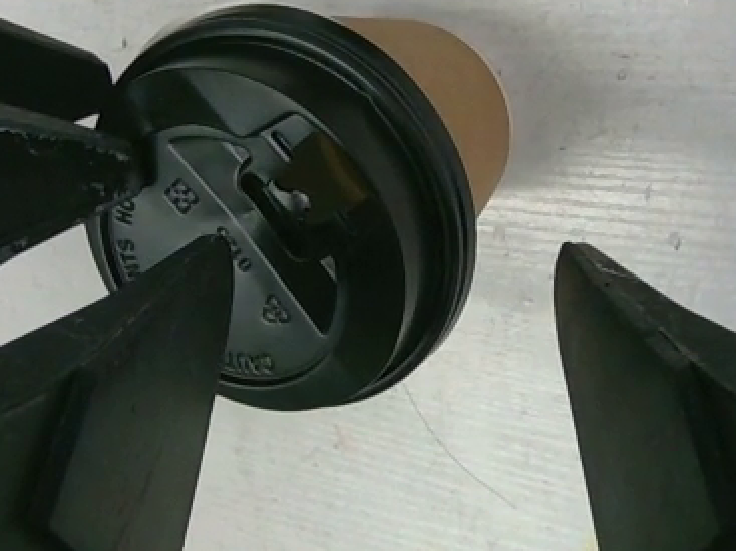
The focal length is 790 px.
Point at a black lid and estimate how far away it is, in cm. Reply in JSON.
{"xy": [295, 147], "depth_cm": 14.5}
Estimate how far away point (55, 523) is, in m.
0.07
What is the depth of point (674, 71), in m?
0.22
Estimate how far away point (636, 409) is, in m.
0.10
